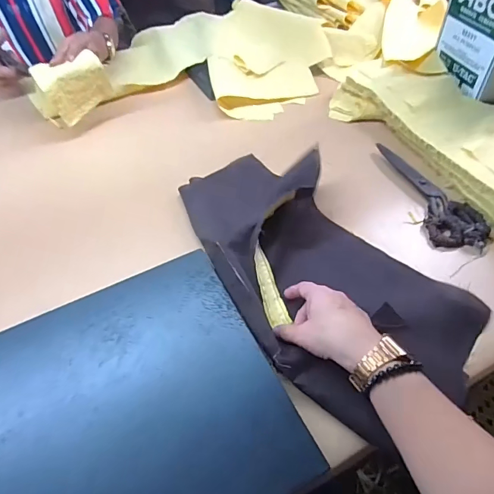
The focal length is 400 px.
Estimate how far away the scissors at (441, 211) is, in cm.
61.3
